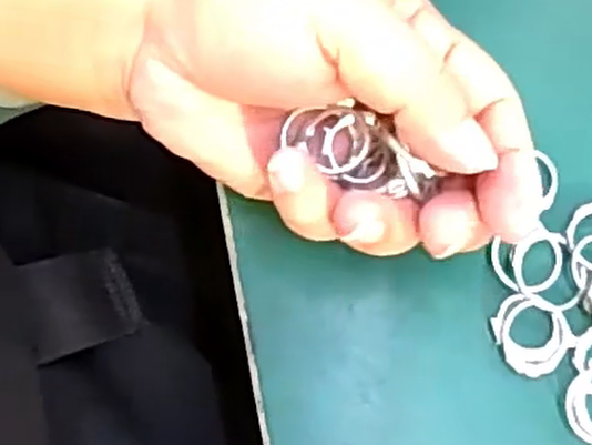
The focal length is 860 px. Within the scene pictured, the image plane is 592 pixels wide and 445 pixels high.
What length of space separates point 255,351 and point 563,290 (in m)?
0.095

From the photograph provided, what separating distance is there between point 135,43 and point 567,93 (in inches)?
5.51

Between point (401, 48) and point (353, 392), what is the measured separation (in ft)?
0.347

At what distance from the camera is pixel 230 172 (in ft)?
0.791

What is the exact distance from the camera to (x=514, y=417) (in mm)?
253

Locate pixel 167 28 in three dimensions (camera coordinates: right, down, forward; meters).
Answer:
(-0.033, -0.050, 0.219)

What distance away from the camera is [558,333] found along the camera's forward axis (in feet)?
0.840

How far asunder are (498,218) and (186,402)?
16.1 cm

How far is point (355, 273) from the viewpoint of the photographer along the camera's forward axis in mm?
263

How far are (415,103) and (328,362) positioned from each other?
87 mm

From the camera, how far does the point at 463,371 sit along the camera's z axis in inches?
10.11

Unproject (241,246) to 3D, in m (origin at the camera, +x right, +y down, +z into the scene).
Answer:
(-0.017, 0.007, 0.262)

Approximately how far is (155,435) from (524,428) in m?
0.127

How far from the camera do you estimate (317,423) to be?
0.831 feet

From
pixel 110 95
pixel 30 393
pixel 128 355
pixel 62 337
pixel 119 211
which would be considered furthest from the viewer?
pixel 119 211

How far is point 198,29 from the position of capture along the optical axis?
21.3 centimetres

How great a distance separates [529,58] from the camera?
0.282 meters

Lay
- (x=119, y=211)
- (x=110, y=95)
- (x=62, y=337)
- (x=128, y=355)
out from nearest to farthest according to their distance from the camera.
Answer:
(x=110, y=95) < (x=62, y=337) < (x=128, y=355) < (x=119, y=211)

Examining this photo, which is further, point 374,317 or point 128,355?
point 128,355

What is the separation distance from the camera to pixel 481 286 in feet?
0.855

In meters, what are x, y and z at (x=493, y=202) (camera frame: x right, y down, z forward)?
(0.050, -0.005, 0.218)

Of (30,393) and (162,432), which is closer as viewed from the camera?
(30,393)
